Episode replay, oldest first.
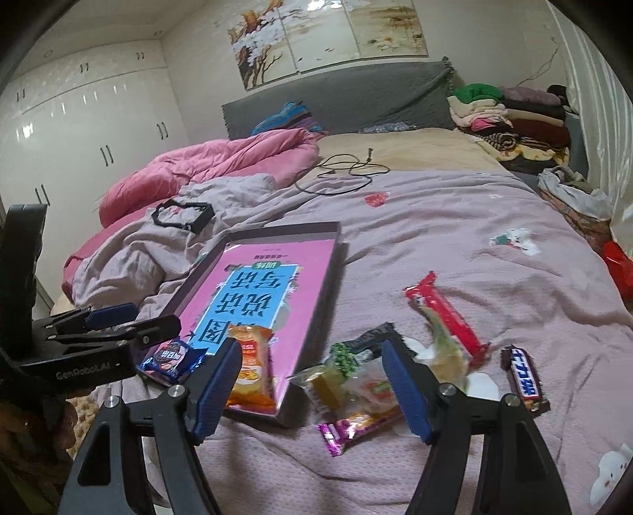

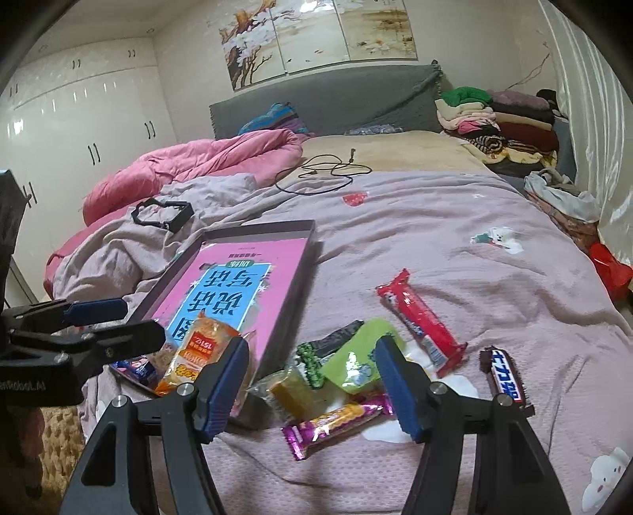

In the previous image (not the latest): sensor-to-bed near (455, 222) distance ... 35.5 centimeters
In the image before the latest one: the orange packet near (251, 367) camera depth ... 20.3 centimeters
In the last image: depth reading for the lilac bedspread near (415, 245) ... 32.1 centimeters
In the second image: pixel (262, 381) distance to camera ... 17.0 centimeters
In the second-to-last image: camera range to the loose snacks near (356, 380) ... 15.1 centimeters
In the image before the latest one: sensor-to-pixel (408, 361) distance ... 9.1 centimeters
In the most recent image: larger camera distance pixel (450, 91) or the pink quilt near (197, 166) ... Pixel (450, 91)
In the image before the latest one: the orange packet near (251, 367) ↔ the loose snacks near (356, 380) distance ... 10.0 centimeters
